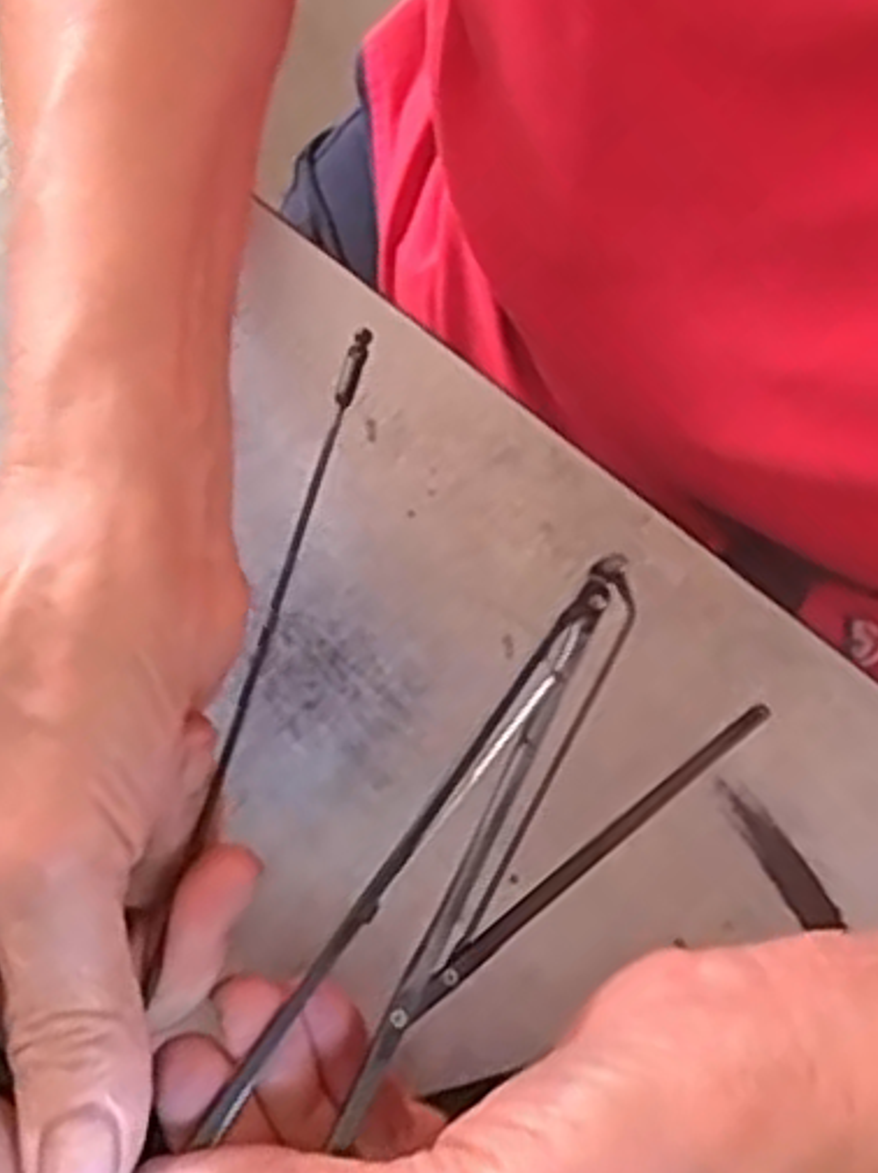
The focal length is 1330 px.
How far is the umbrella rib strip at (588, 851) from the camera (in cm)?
25.1
